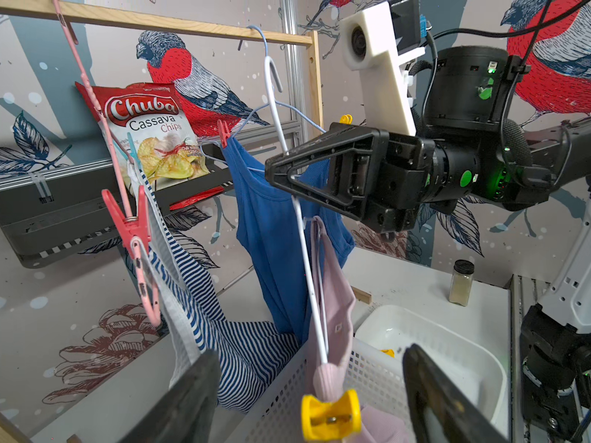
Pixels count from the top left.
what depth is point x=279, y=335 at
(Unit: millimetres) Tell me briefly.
Along the camera's viewing axis, point x=279, y=335 is 574 mm out.
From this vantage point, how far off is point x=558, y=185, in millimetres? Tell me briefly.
The distance from the camera to point x=558, y=185 is 239 mm.
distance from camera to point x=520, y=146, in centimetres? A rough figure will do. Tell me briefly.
Point x=520, y=146 sits 22 cm from the camera.
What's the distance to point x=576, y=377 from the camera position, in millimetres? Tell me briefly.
Point x=576, y=377 appears at a camera distance of 391 mm.
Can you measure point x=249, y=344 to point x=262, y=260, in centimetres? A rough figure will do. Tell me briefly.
The distance of point x=249, y=344 from point x=262, y=260 is about 17 cm.
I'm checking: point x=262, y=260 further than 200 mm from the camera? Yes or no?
yes
